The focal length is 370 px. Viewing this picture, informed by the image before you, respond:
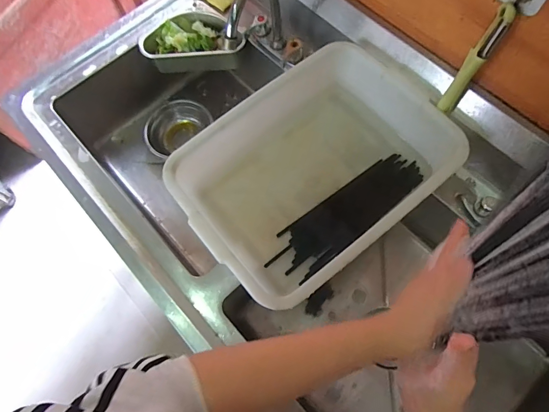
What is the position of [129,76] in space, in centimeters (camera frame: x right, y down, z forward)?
(-32.2, -28.8, 82.9)

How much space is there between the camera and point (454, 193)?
64.3 centimetres

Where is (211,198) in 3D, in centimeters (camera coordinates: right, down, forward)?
(-11.1, -1.4, 66.3)

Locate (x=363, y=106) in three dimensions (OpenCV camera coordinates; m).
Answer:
(0.163, -0.180, 0.680)

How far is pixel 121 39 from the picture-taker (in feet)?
2.586

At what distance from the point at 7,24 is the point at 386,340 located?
1.416m

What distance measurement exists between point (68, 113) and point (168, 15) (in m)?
0.298

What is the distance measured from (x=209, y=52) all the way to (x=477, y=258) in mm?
677

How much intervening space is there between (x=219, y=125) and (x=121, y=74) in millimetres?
355

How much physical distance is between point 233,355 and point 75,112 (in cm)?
67.5

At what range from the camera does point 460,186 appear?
25.52 inches

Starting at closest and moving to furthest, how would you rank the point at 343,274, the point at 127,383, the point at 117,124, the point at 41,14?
the point at 127,383 → the point at 343,274 → the point at 117,124 → the point at 41,14

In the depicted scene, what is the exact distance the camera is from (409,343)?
33.4cm

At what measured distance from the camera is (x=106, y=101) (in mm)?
828

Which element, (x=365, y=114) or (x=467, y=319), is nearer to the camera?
(x=467, y=319)

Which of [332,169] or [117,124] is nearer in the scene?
[332,169]

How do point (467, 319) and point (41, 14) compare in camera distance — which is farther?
point (41, 14)

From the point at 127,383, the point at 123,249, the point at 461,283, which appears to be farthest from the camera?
the point at 123,249

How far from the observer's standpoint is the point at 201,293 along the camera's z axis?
0.607 m

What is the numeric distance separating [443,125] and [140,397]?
527 mm

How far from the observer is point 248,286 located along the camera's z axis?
1.663ft

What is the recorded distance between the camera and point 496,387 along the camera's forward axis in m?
0.690

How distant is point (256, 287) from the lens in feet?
1.661
